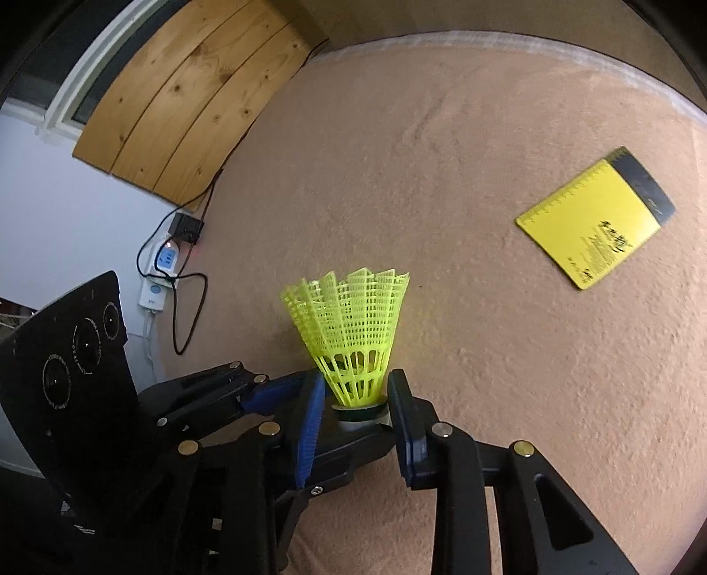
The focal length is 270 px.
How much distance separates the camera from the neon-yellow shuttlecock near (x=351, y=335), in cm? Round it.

approximately 11 centimeters

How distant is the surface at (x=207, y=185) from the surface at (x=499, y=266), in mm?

approximately 452 millimeters

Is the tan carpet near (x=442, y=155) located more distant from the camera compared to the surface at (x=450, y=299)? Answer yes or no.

yes

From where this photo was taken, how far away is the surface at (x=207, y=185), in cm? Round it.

approximately 38 centimeters

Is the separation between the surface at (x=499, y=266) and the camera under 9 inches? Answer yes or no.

yes

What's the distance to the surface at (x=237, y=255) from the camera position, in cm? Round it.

approximately 26 centimeters

